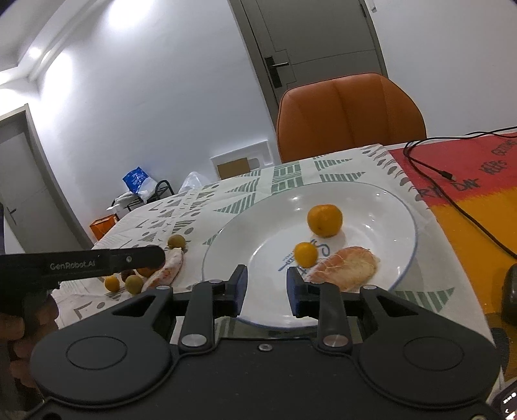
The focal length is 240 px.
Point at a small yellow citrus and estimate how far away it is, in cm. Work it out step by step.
Pixel: (306, 251)
Endpoints: (293, 255), (317, 255)
Size in the image = 317 - 293 = 24 px
Real size ≈ 2.3 cm
Distance from the camera = focal length · real size / size in the image = 240 · 2.3 / 24 = 23.0 cm
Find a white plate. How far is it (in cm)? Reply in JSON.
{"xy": [261, 238], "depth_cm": 28.8}
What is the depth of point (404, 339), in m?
0.05
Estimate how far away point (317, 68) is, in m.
1.39
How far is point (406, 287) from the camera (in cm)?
17.3
